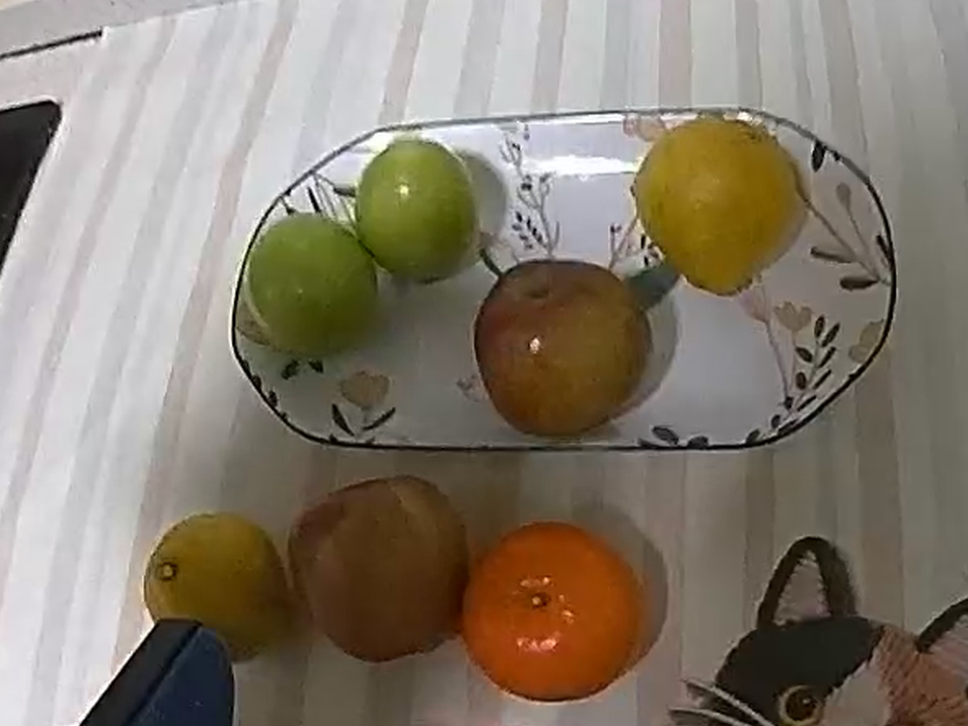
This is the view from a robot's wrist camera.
[request] Let's figure out how wide the yellow fruit at (721, 205) is. Roughly is fine. Reply in plain English.
[reply] 0.06 meters wide.
